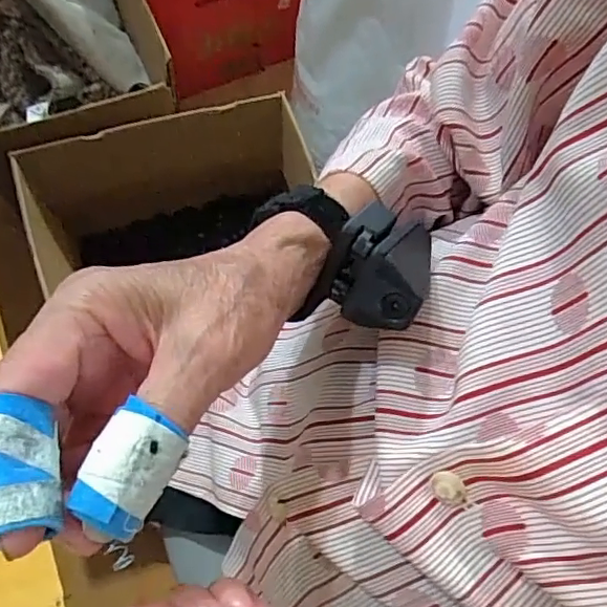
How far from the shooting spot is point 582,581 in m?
0.194

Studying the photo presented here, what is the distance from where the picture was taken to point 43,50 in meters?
0.901

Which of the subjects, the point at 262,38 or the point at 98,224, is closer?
the point at 98,224

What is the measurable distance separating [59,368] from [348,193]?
0.154m

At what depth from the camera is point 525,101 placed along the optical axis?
0.868 feet

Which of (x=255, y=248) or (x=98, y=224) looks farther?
(x=98, y=224)

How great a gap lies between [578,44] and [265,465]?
0.246 metres

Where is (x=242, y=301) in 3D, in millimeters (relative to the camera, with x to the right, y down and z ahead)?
(-21, 0, 202)

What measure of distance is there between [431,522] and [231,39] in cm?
97.6

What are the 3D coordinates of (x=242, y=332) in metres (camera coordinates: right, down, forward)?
(-0.020, 0.011, 0.193)

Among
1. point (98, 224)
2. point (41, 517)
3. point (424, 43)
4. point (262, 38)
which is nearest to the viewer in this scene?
point (41, 517)

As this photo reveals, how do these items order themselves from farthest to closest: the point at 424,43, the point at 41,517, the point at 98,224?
the point at 98,224, the point at 424,43, the point at 41,517

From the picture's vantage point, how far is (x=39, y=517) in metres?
0.148

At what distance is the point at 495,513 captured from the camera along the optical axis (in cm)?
21.8

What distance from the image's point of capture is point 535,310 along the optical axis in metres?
0.231

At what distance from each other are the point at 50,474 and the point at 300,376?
0.576ft

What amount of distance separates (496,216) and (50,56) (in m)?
0.843

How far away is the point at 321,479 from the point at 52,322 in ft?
0.495

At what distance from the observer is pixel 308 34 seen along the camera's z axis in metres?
0.816

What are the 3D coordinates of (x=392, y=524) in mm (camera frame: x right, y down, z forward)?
(36, 91, 233)

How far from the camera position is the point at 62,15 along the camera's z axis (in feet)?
2.913

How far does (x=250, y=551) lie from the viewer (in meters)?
0.319

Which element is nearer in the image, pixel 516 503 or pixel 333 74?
pixel 516 503
